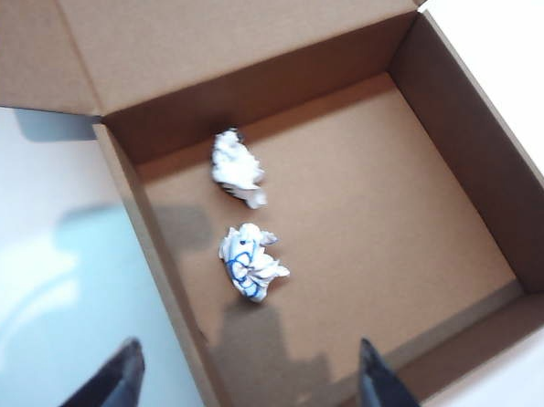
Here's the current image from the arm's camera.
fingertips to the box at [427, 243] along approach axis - 16.0cm
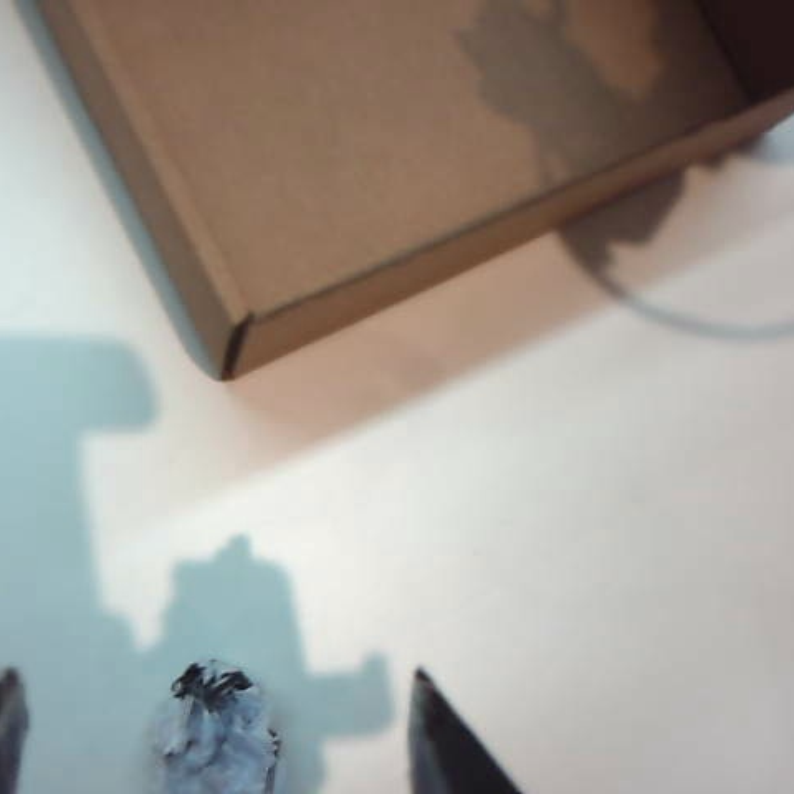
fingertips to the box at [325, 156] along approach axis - 17.3cm
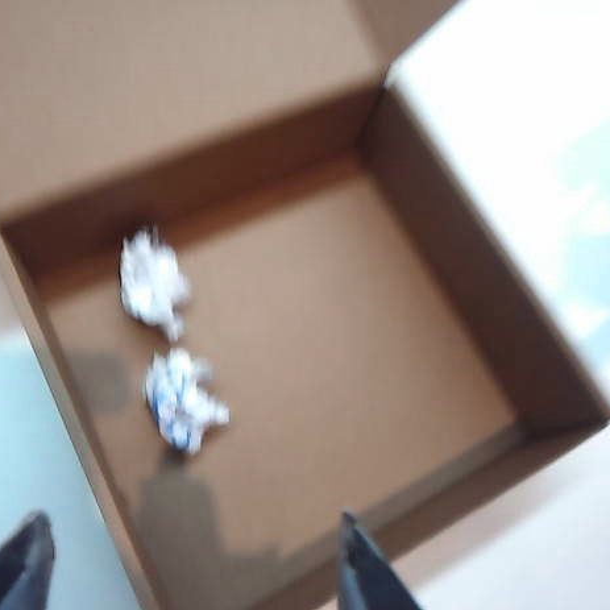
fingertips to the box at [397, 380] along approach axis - 19.0cm
